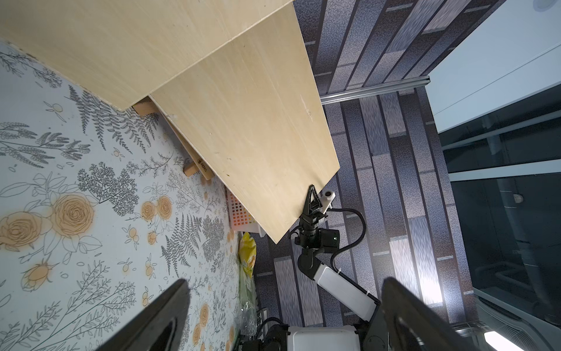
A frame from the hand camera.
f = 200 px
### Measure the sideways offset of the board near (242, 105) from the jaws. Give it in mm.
left 76

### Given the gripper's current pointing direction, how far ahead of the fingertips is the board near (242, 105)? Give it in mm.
319

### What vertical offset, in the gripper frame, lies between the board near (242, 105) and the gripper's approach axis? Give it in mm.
up 29

